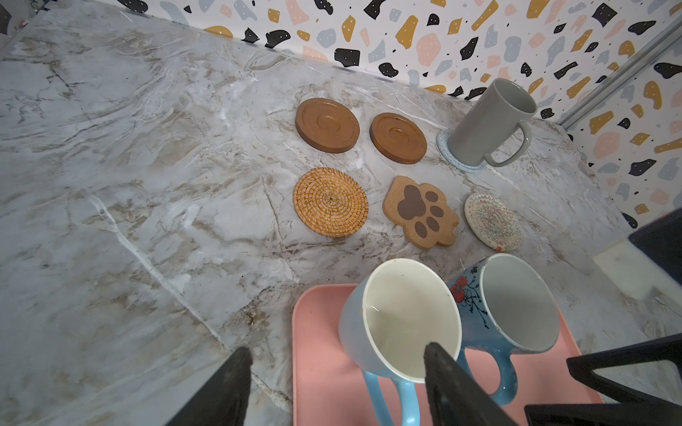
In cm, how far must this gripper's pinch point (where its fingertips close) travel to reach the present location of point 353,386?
17.7

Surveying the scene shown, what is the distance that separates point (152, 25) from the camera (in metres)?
0.399

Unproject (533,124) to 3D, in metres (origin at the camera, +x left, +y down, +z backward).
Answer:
(-0.510, -0.237, -0.621)

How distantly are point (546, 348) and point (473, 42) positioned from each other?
0.574 metres

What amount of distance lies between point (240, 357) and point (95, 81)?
0.432 metres

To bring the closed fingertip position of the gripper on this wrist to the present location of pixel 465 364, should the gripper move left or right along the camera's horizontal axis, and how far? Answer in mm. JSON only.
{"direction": "right", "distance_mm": 123}

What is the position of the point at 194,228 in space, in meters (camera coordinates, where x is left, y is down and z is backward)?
(0.160, 0.007, -0.269)

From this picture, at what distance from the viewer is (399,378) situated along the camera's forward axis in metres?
0.157

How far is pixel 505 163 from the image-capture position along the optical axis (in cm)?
39.7

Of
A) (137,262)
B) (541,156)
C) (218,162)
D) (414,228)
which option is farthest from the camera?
(541,156)

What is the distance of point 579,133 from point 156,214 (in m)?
1.004

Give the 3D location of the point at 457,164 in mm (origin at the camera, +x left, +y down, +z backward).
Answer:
(-225, -100, -446)

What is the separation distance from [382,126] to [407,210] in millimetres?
165

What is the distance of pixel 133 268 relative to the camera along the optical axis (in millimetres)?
235

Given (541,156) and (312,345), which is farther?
(541,156)

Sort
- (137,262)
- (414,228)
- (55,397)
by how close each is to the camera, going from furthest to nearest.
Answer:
(414,228) → (137,262) → (55,397)

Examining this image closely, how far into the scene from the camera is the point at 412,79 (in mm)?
574

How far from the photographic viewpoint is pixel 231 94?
1.240 ft

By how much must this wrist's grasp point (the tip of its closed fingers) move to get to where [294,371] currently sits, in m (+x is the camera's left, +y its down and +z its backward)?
(0.039, 0.079, -0.126)

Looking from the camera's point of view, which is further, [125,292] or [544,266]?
[544,266]

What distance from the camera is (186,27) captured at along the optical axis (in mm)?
429

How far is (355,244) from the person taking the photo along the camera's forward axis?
315 millimetres

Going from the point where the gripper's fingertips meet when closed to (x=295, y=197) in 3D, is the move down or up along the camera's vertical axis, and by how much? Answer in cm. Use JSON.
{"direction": "up", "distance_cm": 8.0}

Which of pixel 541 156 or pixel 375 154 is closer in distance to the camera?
pixel 375 154

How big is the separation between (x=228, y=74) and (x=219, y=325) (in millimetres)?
368

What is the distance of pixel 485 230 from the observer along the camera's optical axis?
15.15 inches

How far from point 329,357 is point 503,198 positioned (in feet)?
1.360
